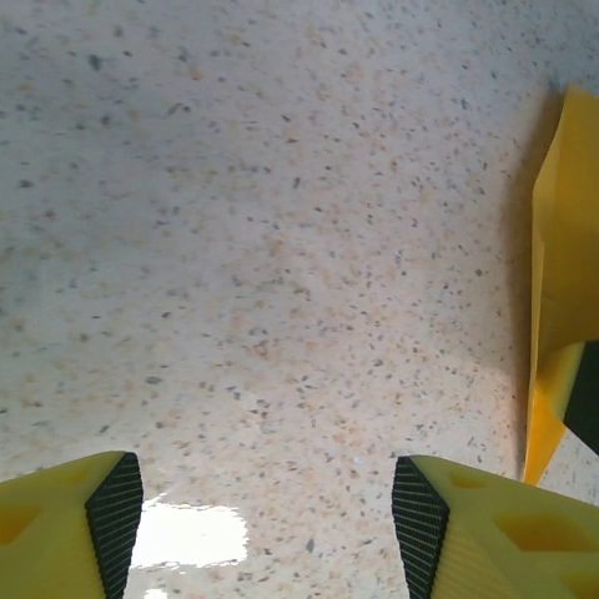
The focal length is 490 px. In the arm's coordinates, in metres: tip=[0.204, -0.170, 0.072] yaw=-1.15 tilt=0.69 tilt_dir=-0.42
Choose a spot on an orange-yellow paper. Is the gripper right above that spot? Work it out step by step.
Orange-yellow paper: at (598, 186)
Spot straight below the gripper: (157, 405)
Gap right in the image ≈ 0.220 m
Gap up in the image ≈ 0.086 m
Image right, in the arm's axes = (cos(yaw), sin(yaw)) = (cos(-1.15), sin(-1.15)) = (0.408, -0.913)
Image up, in the arm's axes = (-sin(yaw), cos(yaw)) = (0.913, 0.408)
Move = gap right · image right + gap up · image up = 0.220 · (0.408, -0.913) + 0.086 · (0.913, 0.408) = (0.168, -0.166) m
Target = tip + move = (0.204, -0.170) + (0.168, -0.166) = (0.372, -0.336) m
Distance to move = √(0.168² + (-0.166)²) = 0.236 m
Lined up (within 0.02 m)? 0.236 ≥ 0.02, so no
